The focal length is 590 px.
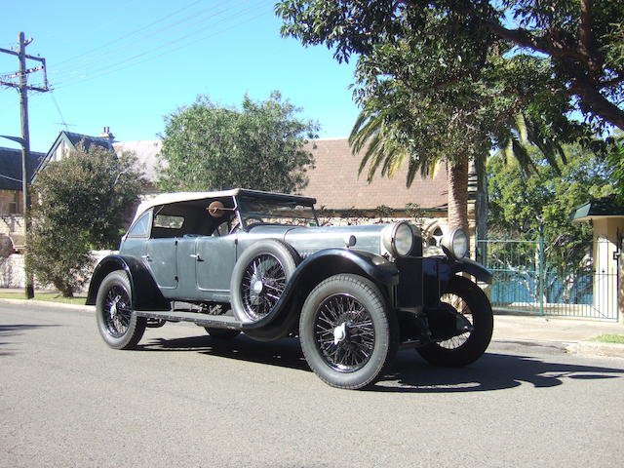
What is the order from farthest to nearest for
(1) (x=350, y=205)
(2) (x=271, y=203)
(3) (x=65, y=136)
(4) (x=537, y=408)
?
1. (3) (x=65, y=136)
2. (1) (x=350, y=205)
3. (2) (x=271, y=203)
4. (4) (x=537, y=408)

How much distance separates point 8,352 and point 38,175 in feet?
38.8

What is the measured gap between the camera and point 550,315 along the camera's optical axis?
45.0ft

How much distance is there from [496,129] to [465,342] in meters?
5.25

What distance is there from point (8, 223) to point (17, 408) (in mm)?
36483

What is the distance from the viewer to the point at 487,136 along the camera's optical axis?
10594 millimetres

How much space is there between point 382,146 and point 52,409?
13.6 metres

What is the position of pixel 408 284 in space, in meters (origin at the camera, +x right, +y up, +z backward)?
(0.96, -0.50, -5.86)

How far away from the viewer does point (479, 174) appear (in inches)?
703

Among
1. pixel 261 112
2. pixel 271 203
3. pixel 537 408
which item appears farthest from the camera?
pixel 261 112

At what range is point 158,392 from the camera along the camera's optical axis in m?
5.55

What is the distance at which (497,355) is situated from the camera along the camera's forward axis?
805 centimetres

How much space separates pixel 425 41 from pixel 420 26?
36cm

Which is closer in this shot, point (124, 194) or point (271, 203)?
point (271, 203)

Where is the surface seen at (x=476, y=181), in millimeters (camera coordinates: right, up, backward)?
(5053, 1604, -18016)

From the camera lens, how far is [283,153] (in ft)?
58.4

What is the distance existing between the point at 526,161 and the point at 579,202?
45.3 ft

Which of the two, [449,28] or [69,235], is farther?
[69,235]

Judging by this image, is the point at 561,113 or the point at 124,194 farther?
the point at 124,194

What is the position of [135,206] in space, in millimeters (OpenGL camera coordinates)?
(-7954, 1249, -26328)

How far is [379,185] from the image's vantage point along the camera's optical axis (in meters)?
23.7

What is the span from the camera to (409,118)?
10.1 meters

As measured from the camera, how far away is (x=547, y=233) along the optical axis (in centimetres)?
2789
